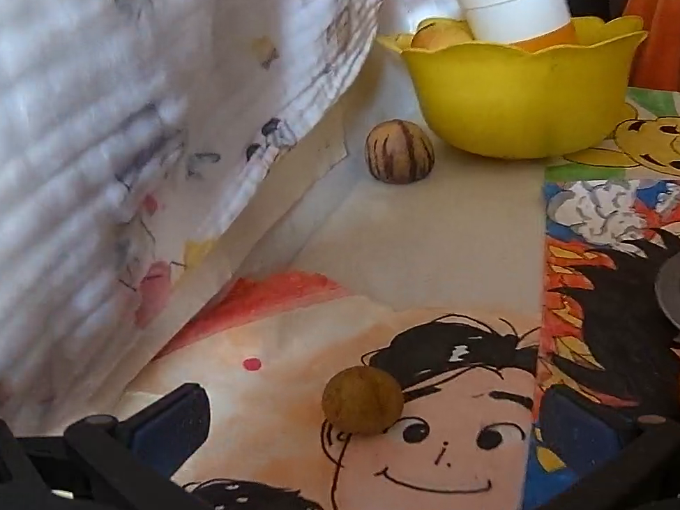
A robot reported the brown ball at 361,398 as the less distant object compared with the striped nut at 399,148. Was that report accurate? yes
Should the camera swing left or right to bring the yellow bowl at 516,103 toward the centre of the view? right
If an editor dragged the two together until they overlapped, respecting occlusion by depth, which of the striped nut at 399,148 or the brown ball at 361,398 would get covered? the striped nut
